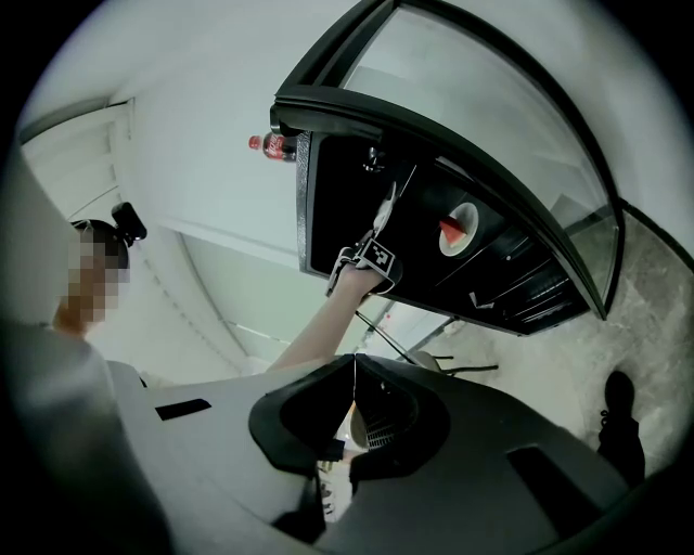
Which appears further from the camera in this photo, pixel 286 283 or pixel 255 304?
pixel 255 304

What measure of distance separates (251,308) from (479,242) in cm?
203.3

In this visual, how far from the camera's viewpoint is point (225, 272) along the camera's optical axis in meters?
1.33

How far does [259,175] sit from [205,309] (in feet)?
7.26

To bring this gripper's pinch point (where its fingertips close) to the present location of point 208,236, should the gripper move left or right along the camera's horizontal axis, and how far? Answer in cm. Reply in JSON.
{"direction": "left", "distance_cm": 93.5}

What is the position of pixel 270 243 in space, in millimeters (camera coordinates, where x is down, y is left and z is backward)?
(-187, 466, -843)

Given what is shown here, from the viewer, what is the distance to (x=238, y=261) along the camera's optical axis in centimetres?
120.3

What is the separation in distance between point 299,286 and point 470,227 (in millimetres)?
1198

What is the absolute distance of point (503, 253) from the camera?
21.63 inches

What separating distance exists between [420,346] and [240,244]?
164.2cm

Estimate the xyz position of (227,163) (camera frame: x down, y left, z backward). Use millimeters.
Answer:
(-527, 589, -553)

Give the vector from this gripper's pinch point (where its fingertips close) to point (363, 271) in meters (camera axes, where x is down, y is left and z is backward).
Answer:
(-0.062, -0.022, -0.158)

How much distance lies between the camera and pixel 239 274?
4.300ft

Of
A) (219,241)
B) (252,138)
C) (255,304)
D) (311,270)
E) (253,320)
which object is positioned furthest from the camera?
(253,320)

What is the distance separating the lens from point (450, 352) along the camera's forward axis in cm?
104.2

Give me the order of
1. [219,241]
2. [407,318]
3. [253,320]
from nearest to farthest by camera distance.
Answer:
[219,241] < [407,318] < [253,320]

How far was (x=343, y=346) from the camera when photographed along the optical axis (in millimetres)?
1965

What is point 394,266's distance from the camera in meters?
0.25

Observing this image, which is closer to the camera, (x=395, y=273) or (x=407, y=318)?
(x=395, y=273)

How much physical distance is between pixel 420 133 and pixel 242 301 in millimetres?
2030

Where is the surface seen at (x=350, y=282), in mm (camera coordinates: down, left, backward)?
(9, 6, -260)

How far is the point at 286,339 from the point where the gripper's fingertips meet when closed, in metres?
2.29

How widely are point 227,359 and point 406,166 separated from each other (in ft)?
13.54

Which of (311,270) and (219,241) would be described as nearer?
(311,270)

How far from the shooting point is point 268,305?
154.4 cm

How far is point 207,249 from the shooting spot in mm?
1172

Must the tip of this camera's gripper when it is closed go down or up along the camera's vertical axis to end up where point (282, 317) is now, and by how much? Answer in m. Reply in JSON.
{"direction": "down", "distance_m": 0.378}
